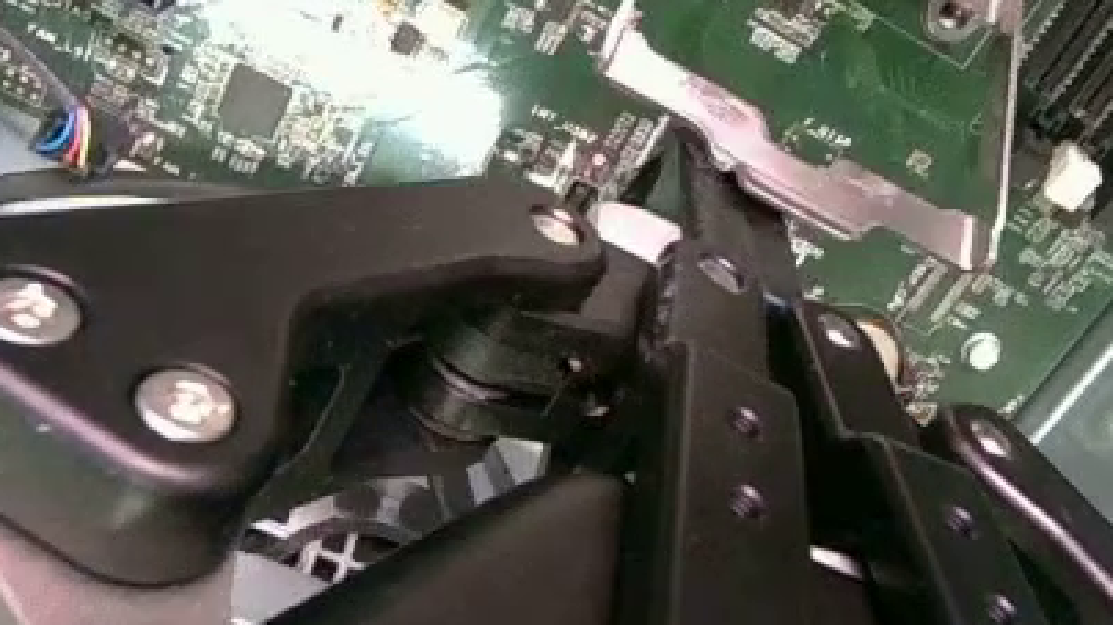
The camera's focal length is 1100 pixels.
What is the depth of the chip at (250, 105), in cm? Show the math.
Physical size ≈ 1.2 cm
Edge pixels: (237, 134), (266, 74)
Size in the image = √((266 − 237)² + (134 − 74)²) = 67 px
Depth = focal length × physical size / size in the image = 1100 × 1.2 / 67 = 19.7 cm
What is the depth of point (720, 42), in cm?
19.1
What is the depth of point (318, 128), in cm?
19.8
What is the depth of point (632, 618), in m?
0.071
